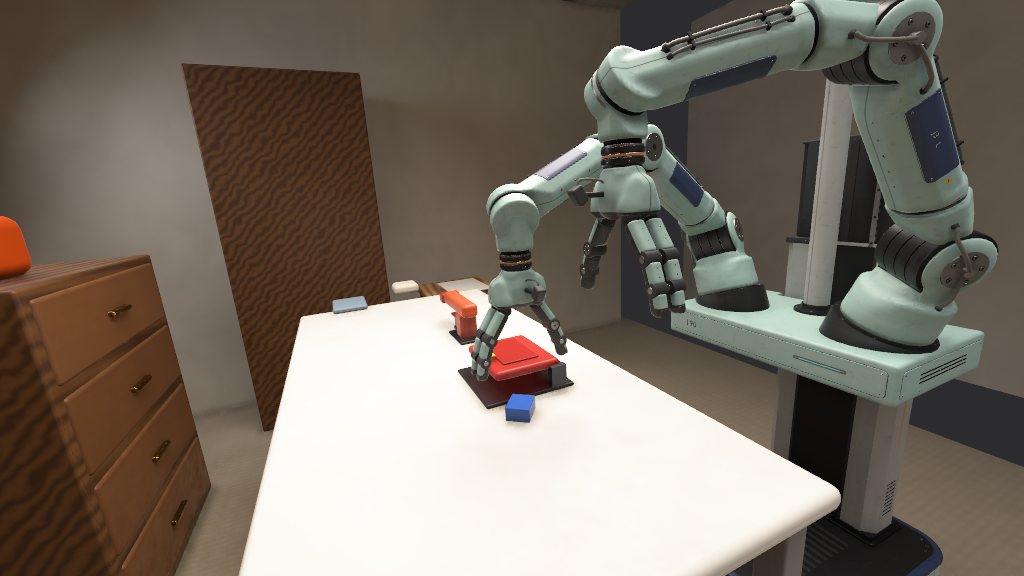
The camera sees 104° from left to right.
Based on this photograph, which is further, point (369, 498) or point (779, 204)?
point (779, 204)

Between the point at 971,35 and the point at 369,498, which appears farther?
the point at 971,35

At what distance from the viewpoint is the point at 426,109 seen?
8.719ft

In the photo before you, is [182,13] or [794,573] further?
[182,13]

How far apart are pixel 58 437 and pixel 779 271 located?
3.869 m

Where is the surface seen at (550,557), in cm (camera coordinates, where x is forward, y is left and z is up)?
(50.4, -4.8, -33.7)

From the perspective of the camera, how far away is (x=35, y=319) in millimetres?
933

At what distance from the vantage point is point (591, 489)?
61.3cm

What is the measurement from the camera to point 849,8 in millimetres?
505

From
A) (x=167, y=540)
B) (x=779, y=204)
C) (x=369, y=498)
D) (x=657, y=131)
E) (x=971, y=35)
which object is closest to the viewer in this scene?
(x=369, y=498)

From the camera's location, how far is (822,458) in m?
1.107

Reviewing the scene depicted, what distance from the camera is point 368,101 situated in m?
2.510

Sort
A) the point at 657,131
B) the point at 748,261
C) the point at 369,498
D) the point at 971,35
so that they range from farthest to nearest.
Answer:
the point at 971,35 → the point at 748,261 → the point at 657,131 → the point at 369,498

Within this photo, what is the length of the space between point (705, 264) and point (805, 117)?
255.5 cm

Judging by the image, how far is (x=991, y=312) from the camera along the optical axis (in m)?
2.139

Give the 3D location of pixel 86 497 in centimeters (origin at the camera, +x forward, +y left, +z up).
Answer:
(101.0, 106.7, -52.5)

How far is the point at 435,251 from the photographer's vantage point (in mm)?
2854

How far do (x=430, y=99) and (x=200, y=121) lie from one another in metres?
1.292

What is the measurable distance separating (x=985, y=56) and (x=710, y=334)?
8.151ft

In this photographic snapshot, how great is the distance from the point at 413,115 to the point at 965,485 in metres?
3.218

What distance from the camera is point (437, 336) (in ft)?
4.401

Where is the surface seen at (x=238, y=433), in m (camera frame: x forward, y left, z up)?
(2.220, 1.507, -0.802)

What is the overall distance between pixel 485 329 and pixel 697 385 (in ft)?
6.883
